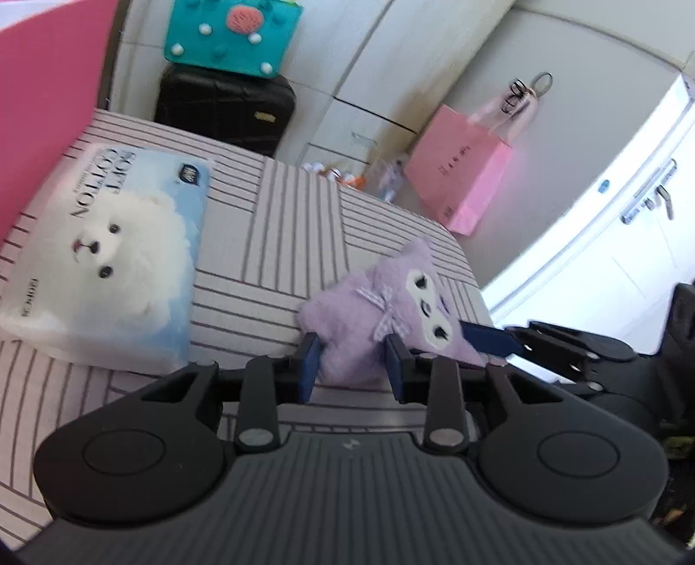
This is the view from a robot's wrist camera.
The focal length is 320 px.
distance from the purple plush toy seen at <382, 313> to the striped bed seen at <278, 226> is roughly four inches
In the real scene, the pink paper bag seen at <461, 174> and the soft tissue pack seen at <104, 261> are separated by thirty-one inches, point to point.
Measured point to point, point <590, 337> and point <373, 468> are eight inches apart.
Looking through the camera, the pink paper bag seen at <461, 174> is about thirty inches away.
